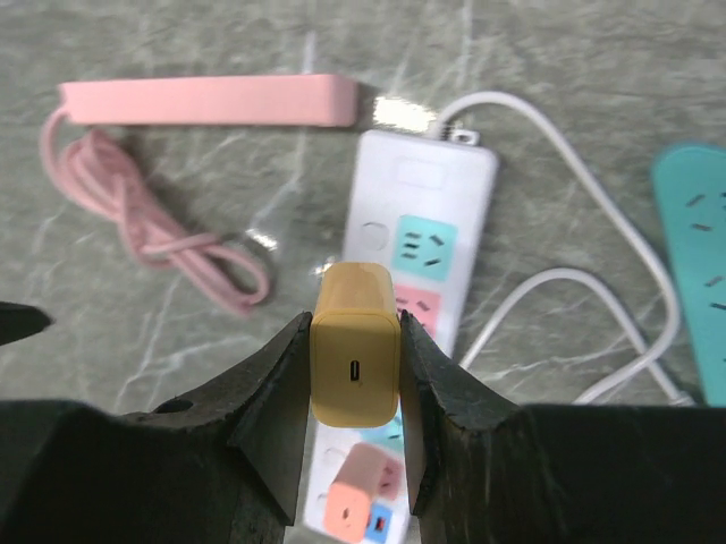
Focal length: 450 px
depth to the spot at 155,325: 38.3 centimeters
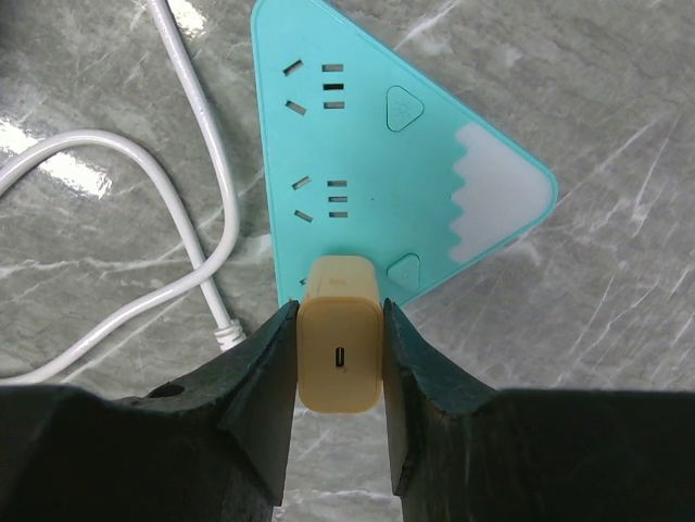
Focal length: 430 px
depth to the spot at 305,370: 13.7 centimeters
